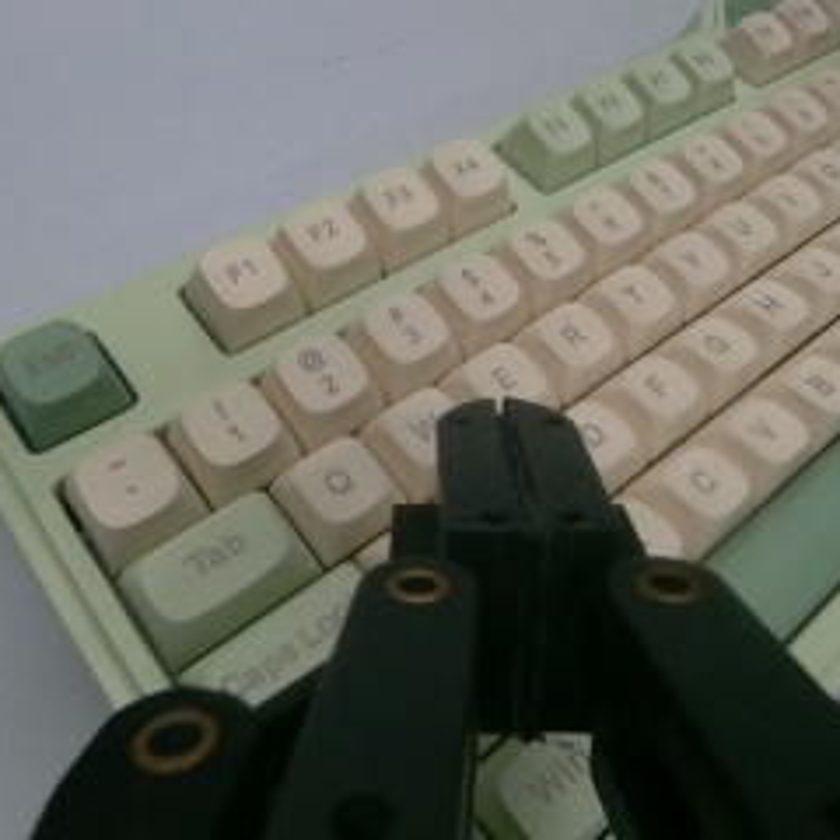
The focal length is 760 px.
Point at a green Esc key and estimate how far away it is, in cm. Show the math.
Location: (57, 379)
Edge pixels: (4, 409), (106, 355)
Apparent size = √((106 − 4)² + (409 − 355)²) = 115 px
Physical size ≈ 2.0 cm
Depth = focal length × physical size ÷ apparent size = 760 × 2.0 ÷ 115 = 13.2 cm
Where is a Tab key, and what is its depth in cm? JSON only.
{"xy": [215, 565], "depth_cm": 11.8}
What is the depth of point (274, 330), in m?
0.15
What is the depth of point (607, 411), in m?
0.14
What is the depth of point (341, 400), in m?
0.14
